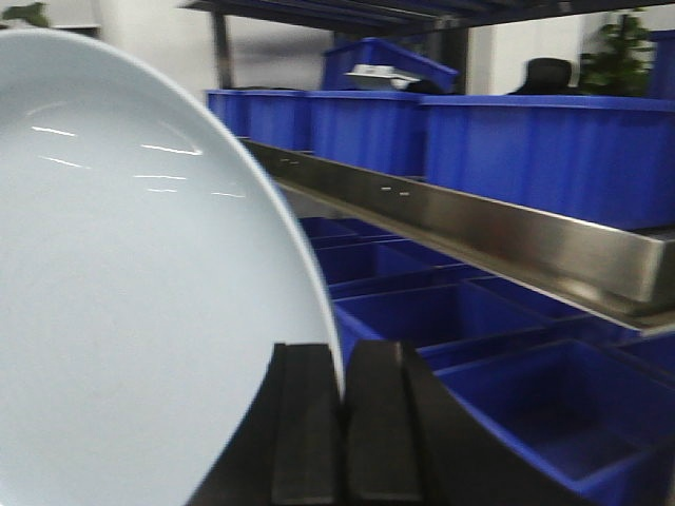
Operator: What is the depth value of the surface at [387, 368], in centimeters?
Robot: Roughly 10.5 cm from the viewpoint.
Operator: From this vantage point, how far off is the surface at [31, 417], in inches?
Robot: Estimated at 6.5 in.
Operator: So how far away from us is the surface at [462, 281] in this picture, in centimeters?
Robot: That's 202.5 cm.
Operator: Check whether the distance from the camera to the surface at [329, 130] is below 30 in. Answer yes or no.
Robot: No.
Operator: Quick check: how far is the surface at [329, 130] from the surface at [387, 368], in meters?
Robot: The distance is about 1.138 m.
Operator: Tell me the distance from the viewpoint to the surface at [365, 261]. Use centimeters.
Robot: It's 229.2 cm away.
